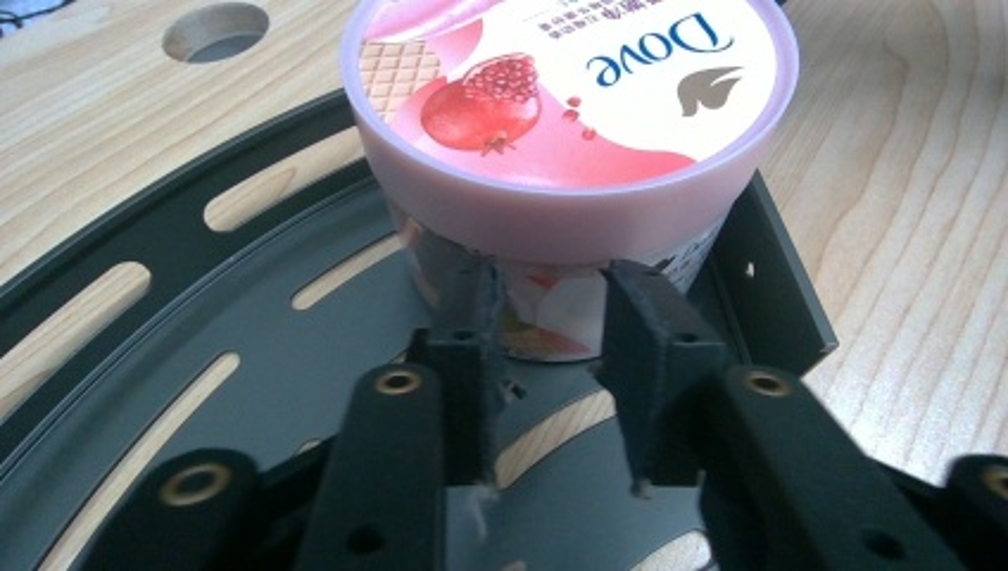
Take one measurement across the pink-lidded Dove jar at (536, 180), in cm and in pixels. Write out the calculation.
True size ≈ 7.5 cm
Endpoints: (379, 180), (747, 180)
Size in pixels = 747 − 379 = 368 px
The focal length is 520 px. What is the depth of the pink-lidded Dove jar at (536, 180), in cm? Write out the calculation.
Distance = focal length × true size ÷ size in pixels = 520 × 7.5 ÷ 368 = 10.6 cm
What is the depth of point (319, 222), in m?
0.175
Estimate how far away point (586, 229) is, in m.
0.094
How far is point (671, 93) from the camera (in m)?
0.101
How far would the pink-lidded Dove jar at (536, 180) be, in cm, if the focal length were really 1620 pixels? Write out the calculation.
Distance = focal length × true size ÷ size in pixels = 1620 × 7.5 ÷ 368 = 33.0 cm
